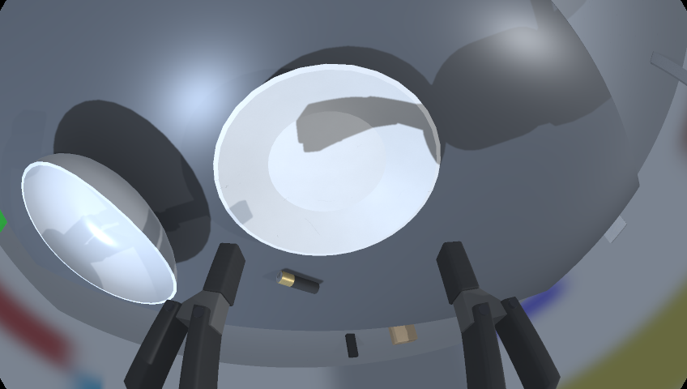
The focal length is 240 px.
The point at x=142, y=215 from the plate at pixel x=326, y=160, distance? 135 millimeters
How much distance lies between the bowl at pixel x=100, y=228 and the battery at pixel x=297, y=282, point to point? 237 millimeters
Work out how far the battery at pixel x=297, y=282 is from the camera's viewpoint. 248 millimeters
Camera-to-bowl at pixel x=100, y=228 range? 165 millimeters
